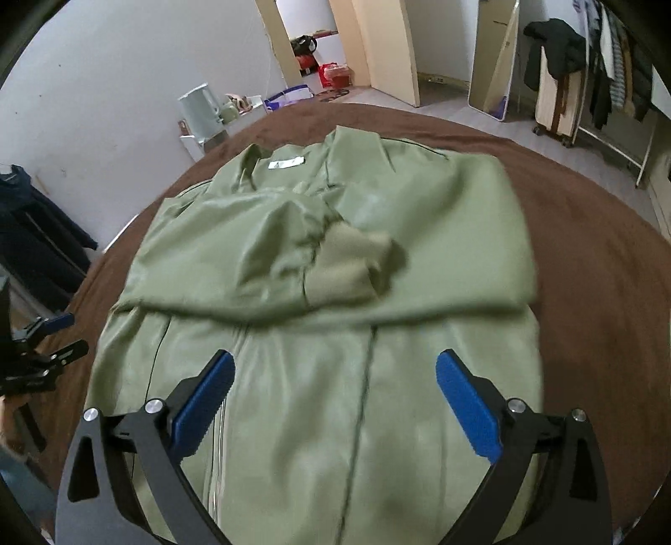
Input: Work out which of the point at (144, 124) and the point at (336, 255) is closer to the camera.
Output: point at (336, 255)
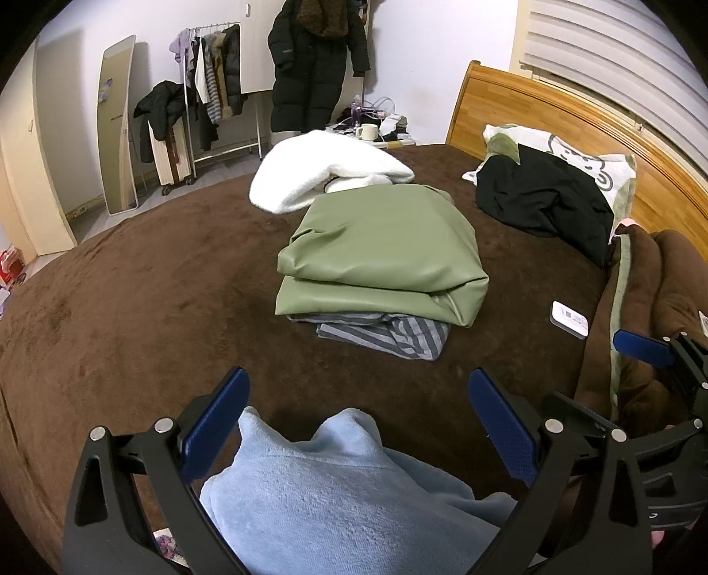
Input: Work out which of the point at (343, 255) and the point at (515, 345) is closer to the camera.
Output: point at (343, 255)
